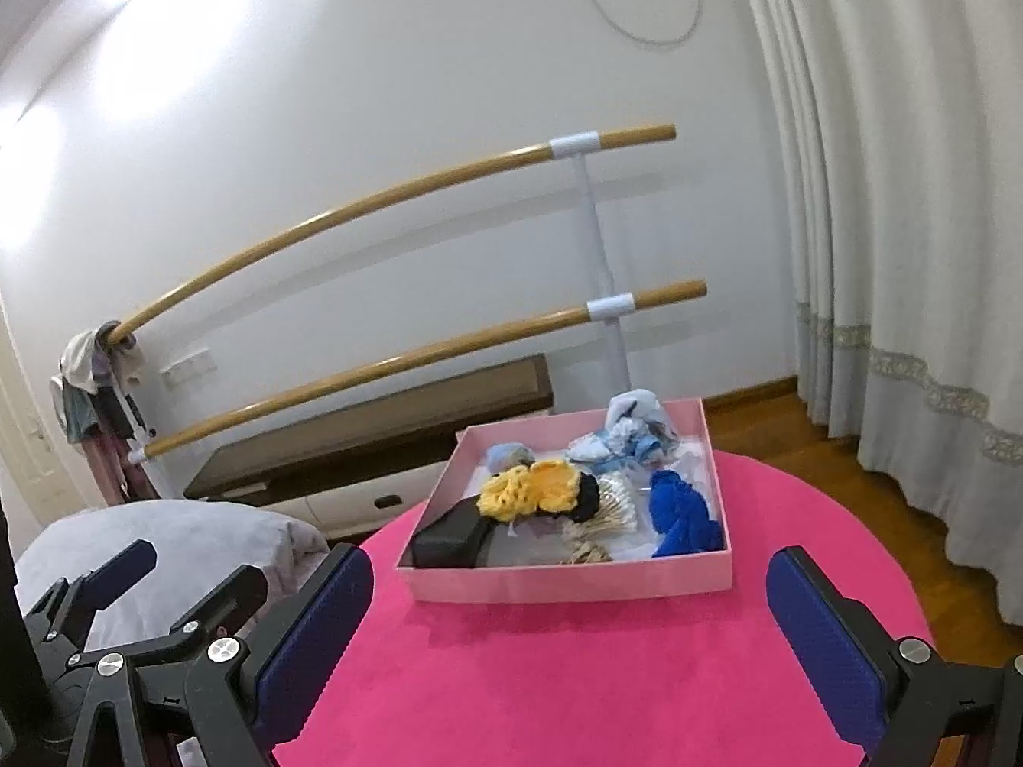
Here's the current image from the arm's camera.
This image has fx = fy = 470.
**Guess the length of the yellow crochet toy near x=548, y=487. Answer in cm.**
approx. 9.0 centimetres

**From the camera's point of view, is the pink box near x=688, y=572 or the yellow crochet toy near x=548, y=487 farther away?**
the yellow crochet toy

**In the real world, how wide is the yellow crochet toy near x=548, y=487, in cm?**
approx. 4.2 centimetres

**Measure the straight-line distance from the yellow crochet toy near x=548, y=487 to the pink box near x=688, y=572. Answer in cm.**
approx. 14.2 centimetres

